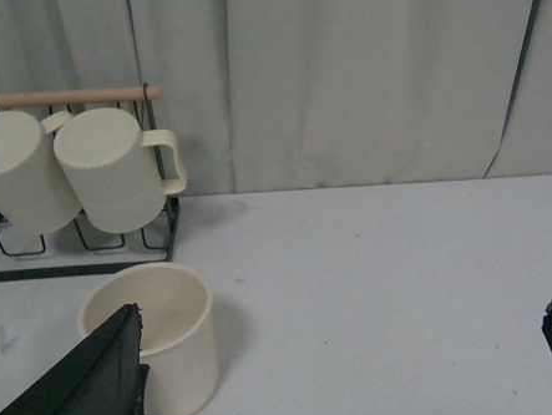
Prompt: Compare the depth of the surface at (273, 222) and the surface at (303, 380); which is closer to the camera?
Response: the surface at (303, 380)

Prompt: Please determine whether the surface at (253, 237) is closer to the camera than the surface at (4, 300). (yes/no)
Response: no

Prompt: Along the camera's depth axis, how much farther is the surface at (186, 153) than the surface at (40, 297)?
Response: Around 11.6 centimetres deeper.

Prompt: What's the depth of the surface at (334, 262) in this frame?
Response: Depth: 53.7 centimetres.

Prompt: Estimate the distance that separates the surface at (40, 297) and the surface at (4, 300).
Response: Close to 3.5 centimetres.

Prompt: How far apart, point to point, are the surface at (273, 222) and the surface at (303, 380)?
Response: They're about 23.5 centimetres apart.

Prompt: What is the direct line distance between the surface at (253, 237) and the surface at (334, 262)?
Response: roughly 10.1 centimetres

